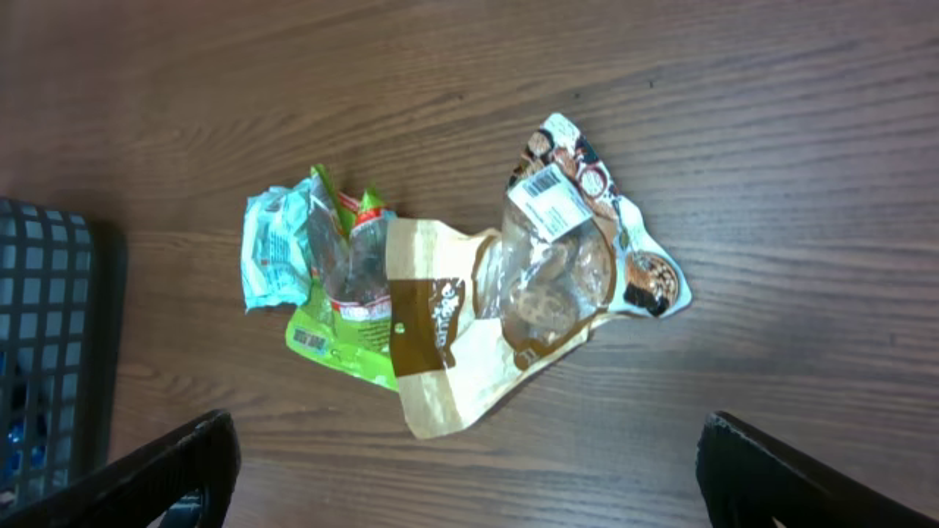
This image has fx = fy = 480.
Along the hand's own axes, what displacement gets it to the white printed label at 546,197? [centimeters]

Right 5.2 centimeters / down 2.1 centimeters / forward 23.2 centimeters

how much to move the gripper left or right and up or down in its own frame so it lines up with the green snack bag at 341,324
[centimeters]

Left 10.2 centimeters / down 13.5 centimeters

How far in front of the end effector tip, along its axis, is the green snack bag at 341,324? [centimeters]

Roughly 25.6 centimeters

